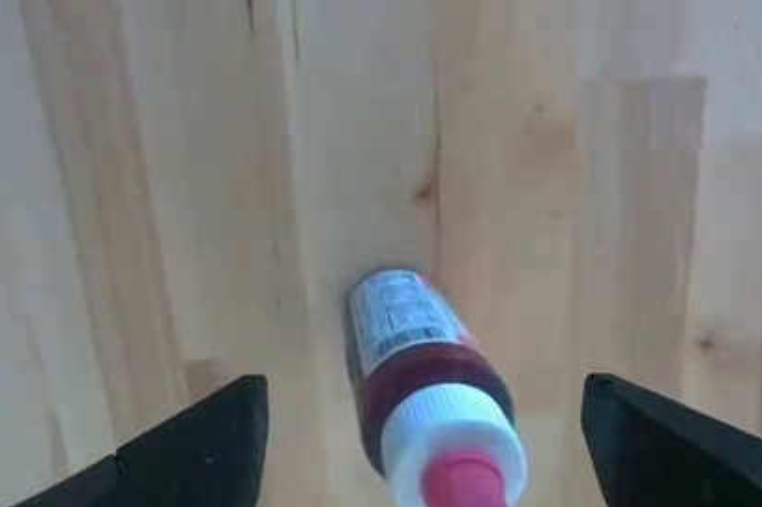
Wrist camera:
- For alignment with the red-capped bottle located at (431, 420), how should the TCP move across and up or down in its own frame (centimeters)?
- The planar move that aligns the end effector with the red-capped bottle located at (431, 420) is 0.2 centimetres to the left and 0.5 centimetres down.
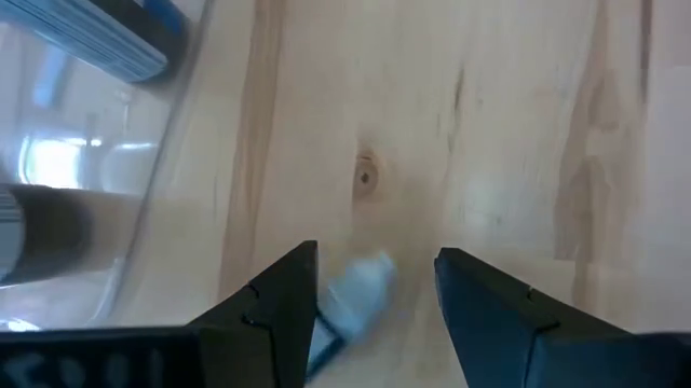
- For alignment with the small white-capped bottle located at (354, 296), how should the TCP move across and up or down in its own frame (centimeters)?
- The planar move that aligns the end effector with the small white-capped bottle located at (354, 296) is 0.8 centimetres to the left and 1.6 centimetres down.
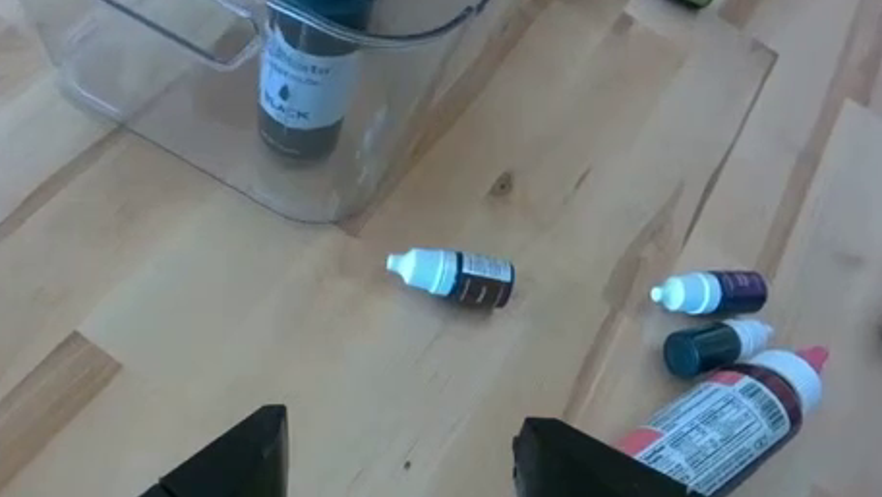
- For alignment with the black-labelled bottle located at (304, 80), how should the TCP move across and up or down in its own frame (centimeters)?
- The planar move that aligns the end effector with the black-labelled bottle located at (304, 80) is 2.6 centimetres to the left and 6.2 centimetres up.
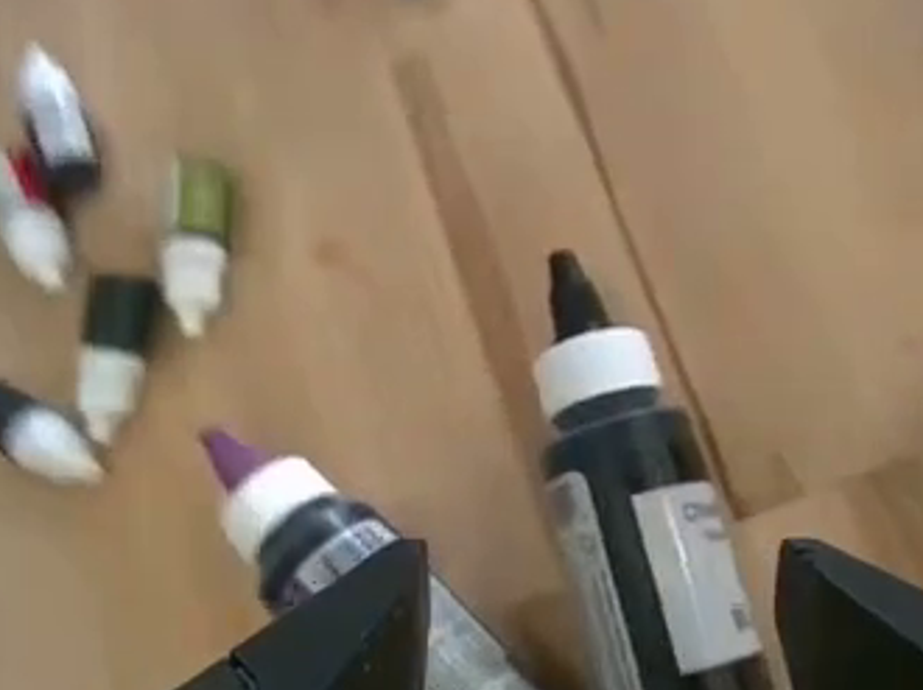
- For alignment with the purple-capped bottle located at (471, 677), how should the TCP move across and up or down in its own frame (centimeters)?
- The planar move that aligns the end effector with the purple-capped bottle located at (471, 677) is 2.5 centimetres to the left and 6.6 centimetres down.
